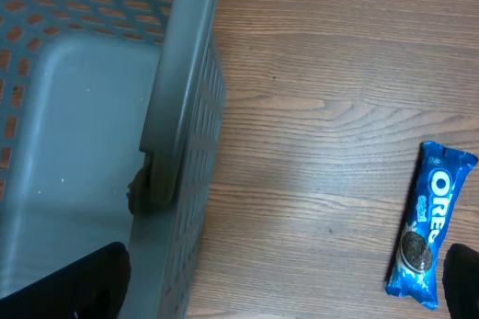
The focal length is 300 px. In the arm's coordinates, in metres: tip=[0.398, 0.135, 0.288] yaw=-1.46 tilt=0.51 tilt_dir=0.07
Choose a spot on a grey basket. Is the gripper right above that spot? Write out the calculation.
Grey basket: pixel (107, 81)
Where the gripper would land: (277, 192)
Offset right in the picture ≈ -0.221 m
Offset up in the picture ≈ 0.140 m
Picture right, in the arm's axes = (cos(yaw), sin(yaw)) = (cos(-1.46), sin(-1.46)) = (0.111, -0.994)
Picture up, in the arm's axes = (-sin(yaw), cos(yaw)) = (0.994, 0.111)
Move = offset right · picture right + offset up · picture up = -0.221 · (0.111, -0.994) + 0.140 · (0.994, 0.111) = (0.115, 0.235) m
Target = tip + move = (0.398, 0.135) + (0.115, 0.235) = (0.513, 0.370) m
Distance to move = √(0.115² + 0.235²) = 0.262 m
Lined up (within 0.02 m)? 0.262 ≥ 0.02, so no
